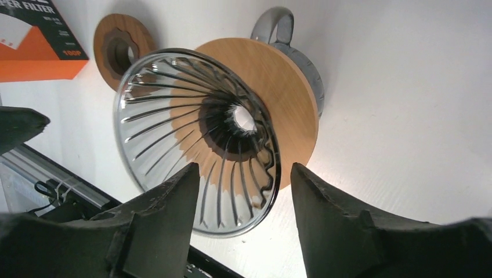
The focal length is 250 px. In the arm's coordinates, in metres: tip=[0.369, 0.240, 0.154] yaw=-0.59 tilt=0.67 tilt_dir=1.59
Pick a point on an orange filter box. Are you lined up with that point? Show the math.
Orange filter box: pixel (35, 43)
Spot straight below the gripper: (262, 150)
Gap right in the picture ≈ -0.335 m
Gap up in the picture ≈ 0.071 m
Picture right, in the arm's axes = (cos(yaw), sin(yaw)) = (cos(-0.59), sin(-0.59)) = (0.831, -0.556)
Picture up, in the arm's axes = (-sin(yaw), cos(yaw)) = (0.556, 0.831)
Move = gap right · picture right + gap up · picture up = -0.335 · (0.831, -0.556) + 0.071 · (0.556, 0.831) = (-0.239, 0.245) m
Goal = tip + move = (0.369, 0.240) + (-0.239, 0.245) = (0.130, 0.485) m
Length of the move = √((-0.239)² + 0.245²) = 0.342 m
Lined up (within 0.02 m)? 0.342 ≥ 0.02, so no
